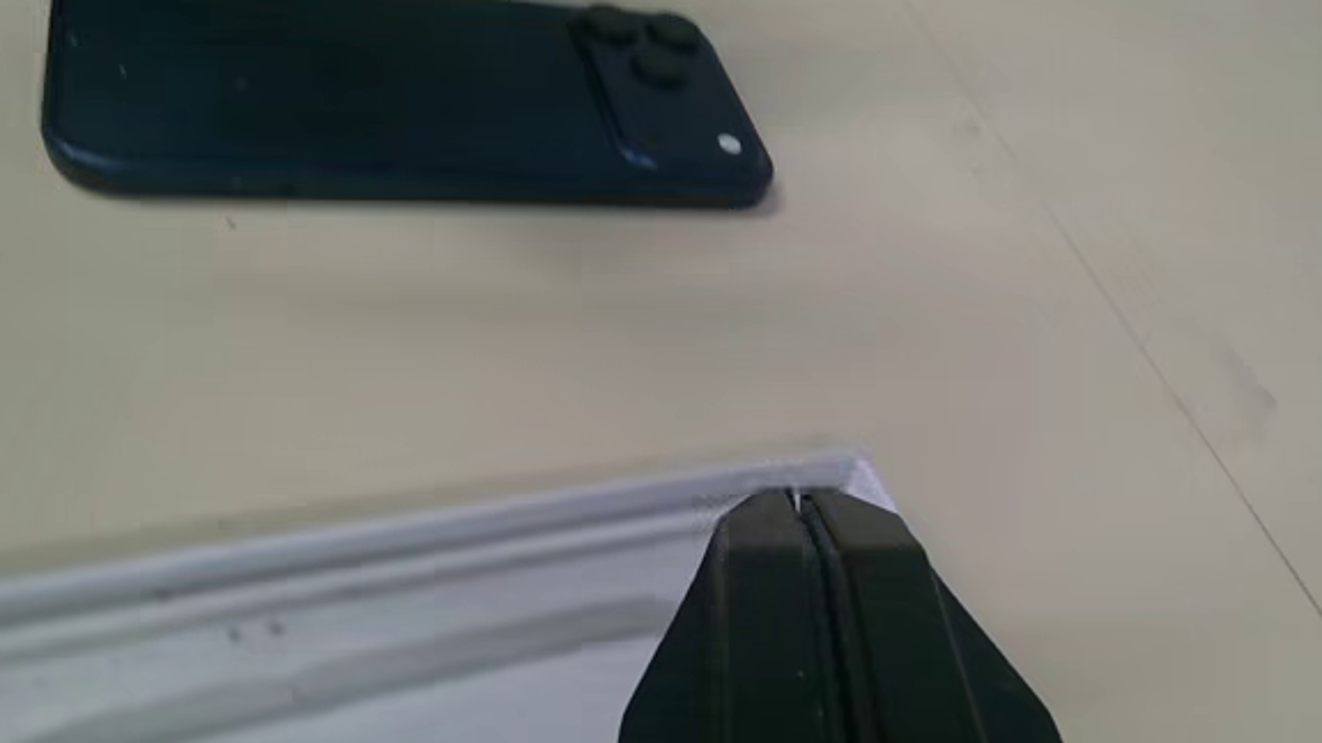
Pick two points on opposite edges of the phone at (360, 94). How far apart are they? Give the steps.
Physical size ~ 16.5 cm
Edges: (46, 67), (751, 129)
Apparent size = sqrt((751 - 46)**2 + (129 - 67)**2) = 708 px
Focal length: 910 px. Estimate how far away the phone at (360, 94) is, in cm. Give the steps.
Distance = focal length * physical size / apparent size = 910 * 16.5 / 708 = 21.2 cm
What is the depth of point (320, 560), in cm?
15.5
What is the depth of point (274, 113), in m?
0.20
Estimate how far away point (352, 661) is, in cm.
14.8
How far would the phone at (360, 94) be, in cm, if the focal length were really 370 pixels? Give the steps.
Distance = focal length * physical size / apparent size = 370 * 16.5 / 708 = 8.6 cm
